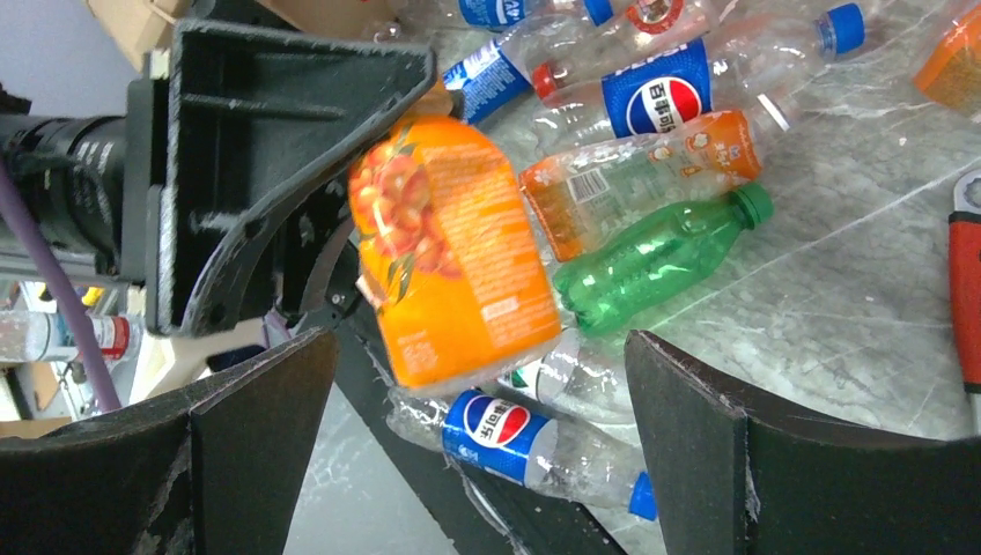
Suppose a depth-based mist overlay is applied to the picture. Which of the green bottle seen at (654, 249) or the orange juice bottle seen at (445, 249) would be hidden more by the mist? The green bottle.
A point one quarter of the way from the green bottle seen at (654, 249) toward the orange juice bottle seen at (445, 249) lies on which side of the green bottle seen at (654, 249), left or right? Left.
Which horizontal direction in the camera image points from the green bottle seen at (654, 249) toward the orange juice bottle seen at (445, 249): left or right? Left.
